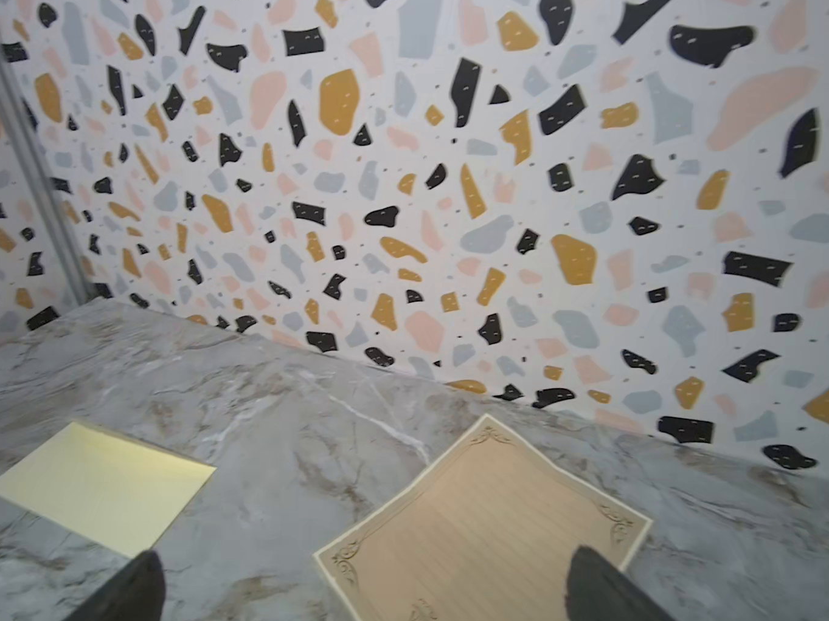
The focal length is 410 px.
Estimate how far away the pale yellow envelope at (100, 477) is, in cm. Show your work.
Real span ≈ 11.6 cm
Edges: (75, 532), (120, 435)
Apparent span = √((120 - 75)² + (532 - 435)²) = 107 px
Distance = focal length · real span / apparent span = 410 · 11.6 / 107 = 44.4 cm
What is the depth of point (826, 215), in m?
0.362
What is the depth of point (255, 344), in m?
0.666
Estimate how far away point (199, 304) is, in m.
0.743
